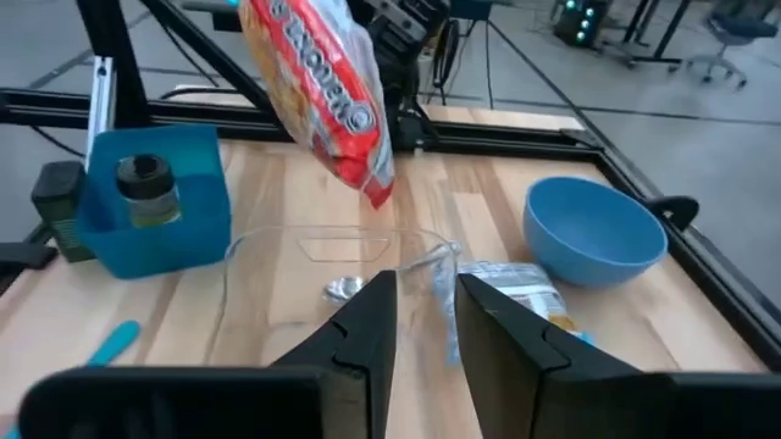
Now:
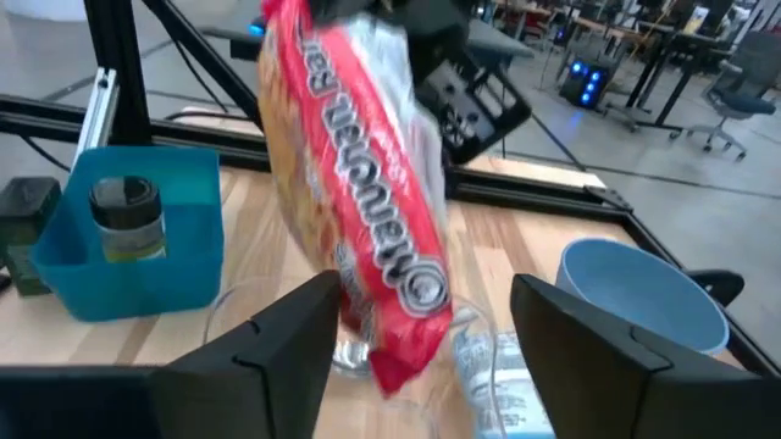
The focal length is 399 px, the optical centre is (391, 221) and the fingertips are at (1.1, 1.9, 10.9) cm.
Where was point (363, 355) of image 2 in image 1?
[356, 288]
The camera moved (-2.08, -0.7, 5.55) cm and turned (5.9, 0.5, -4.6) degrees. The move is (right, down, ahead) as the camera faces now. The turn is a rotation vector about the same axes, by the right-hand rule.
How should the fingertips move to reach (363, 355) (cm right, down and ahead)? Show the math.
Match in image 1: (356, 288)
Lens distortion: small
Corrected for the turn = (356, 288) rotated by (-5.9, -0.5, 4.6) degrees = (345, 328)
Parallax in y = 328 - 355 = -27 px
Pixels from centre = 328 - 221 = 107 px
Depth = (focal length * move down - pixels from centre * move ahead) / parallax = (399 * (-0.7) - 107 * 5.55) / (-27) = (-279.3 - 593.85) / (-27) = -873.15 / (-27) = 32.3 cm
Right of the camera = (x - centre x) * depth / focal length = (363 - 391) * 32.3 / 399 = -2.3 cm
Down from the camera = (y - centre y) * depth / focal length = (355 - 221) * 32.3 / 399 = 10.8 cm
From the fingertips = (right, down, depth) - fingertips = (-2.3, 10.8, 32.3) - (1.1, 1.9, 10.9) = (-3.4, 8.9, 21.4) cm
Would the fingertips close on that exact spot? no
